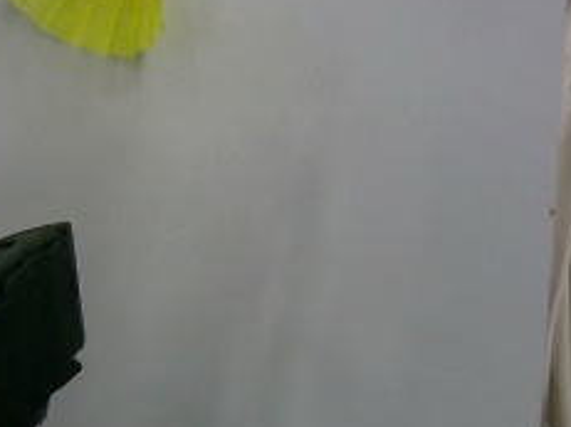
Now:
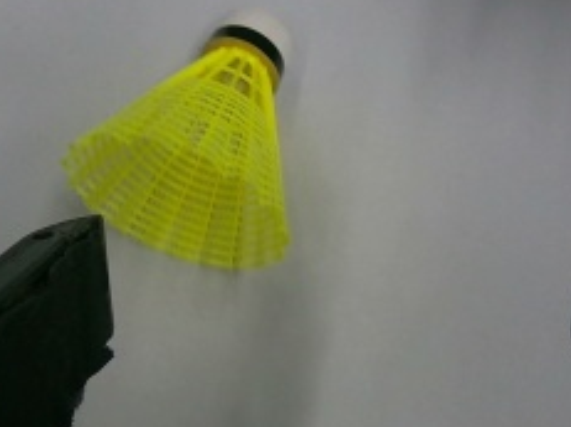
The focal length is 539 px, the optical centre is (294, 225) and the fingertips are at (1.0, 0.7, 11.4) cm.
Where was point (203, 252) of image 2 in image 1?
[111, 44]
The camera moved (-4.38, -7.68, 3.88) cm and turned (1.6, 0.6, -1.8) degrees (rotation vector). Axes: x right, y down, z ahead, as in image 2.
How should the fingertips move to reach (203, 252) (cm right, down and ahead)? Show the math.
Match in image 1: (111, 44)
Lens distortion: small
With the camera's turn undone = (111, 44) rotated by (-1.6, -0.6, 1.8) degrees = (112, 54)
Disparity in y = 54 - 252 = -198 px
Pixels from centre = 54 - 225 = -171 px
Depth = (focal length · move down - pixels from centre · move ahead) / disparity = (539 · (-7.68) - (-171) · 3.88) / (-198) = (-4139.52 - (-663.48)) / (-198) = -3476.04 / (-198) = 17.6 cm
Right of the camera = (x - centre x) · depth / focal length = (203 - 294) · 17.6 / 539 = -3.0 cm
Down from the camera = (y - centre y) · depth / focal length = (252 - 225) · 17.6 / 539 = 0.9 cm
From the fingertips = (right, down, depth) - fingertips = (-3.0, 0.9, 17.6) - (1.0, 0.7, 11.4) = (-4.0, 0.2, 6.2) cm
If I closed now, would that point be between the fingertips? no
